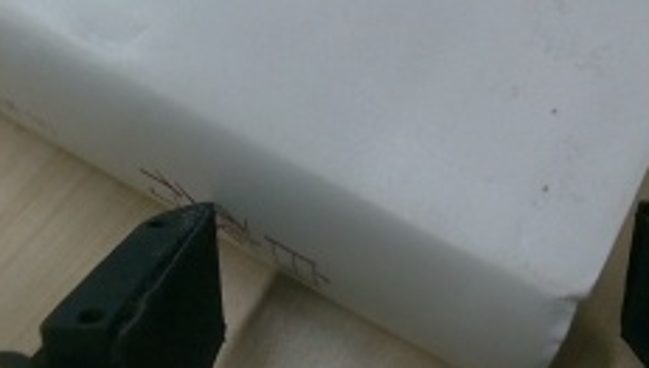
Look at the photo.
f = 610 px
How far from the camera would you say pixel (338,82) is? Use centimeters. Roughly is fine.
Answer:
about 9cm
Estimate depth: pixel (577,172). Use centimeters. Roughly is fine.
Answer:
about 8cm
Depth of pixel (144,346) from the viewer? Use centimeters. Roughly is fine.
Answer:
about 7cm
Length of the straight line joining pixel (262,18) and pixel (577,172)? Use centimeters. Roughly is fine.
Answer:
about 5cm
Find the distance between pixel (262,18) and the camera. Use centimeters. Roughly is fine.
Answer:
about 10cm
From the viewpoint of this shot, is pixel (523,136) under 19cm away?
Answer:
yes
does pixel (473,279) sit further than 10cm away from the lens
Answer:
no
distance from camera to pixel (293,122)? Use centimeters. Roughly is fine.
Answer:
about 9cm
